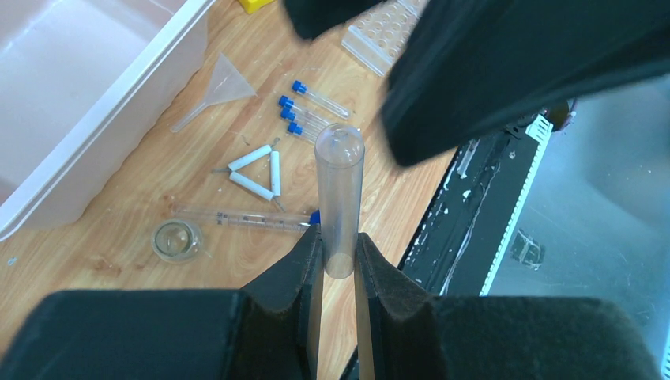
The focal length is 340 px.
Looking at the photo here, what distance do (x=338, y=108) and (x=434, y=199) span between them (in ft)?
0.604

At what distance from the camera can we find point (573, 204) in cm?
54.6

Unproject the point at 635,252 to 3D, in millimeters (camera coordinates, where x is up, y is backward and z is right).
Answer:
(-100, -567, 496)

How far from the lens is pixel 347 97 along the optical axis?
0.466 m

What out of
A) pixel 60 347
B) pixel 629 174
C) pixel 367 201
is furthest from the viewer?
pixel 629 174

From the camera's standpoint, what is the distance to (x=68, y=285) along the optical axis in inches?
13.34

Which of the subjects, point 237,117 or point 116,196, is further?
point 237,117

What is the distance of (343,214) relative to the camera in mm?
107

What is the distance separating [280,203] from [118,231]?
0.173 meters

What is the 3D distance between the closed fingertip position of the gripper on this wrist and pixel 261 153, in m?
0.285

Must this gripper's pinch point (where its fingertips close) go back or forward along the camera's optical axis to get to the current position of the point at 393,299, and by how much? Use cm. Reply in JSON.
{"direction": "back", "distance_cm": 7.4}

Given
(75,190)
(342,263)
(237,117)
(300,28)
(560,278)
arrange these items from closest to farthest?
1. (300,28)
2. (342,263)
3. (75,190)
4. (237,117)
5. (560,278)

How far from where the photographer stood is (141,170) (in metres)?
0.376

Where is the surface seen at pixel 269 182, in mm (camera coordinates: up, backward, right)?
(13, -414, -86)

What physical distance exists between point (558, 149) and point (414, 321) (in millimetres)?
632

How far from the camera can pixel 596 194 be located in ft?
1.855

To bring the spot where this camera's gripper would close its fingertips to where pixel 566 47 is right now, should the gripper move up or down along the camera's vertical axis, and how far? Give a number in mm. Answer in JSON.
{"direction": "up", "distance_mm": 39}

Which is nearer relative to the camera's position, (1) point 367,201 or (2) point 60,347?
(2) point 60,347

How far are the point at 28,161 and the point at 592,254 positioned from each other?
759 mm

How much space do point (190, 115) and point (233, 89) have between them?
5.9 centimetres

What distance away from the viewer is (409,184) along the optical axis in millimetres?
469

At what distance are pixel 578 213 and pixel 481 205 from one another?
0.189 meters

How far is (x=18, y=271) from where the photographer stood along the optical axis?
0.330 meters

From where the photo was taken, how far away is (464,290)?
46.0 centimetres

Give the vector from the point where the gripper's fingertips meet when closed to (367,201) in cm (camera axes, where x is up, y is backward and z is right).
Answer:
(0.8, -29.8, 3.6)

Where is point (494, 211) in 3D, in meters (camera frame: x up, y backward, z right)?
(-0.027, -0.497, 0.224)

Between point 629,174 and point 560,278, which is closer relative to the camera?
point 560,278
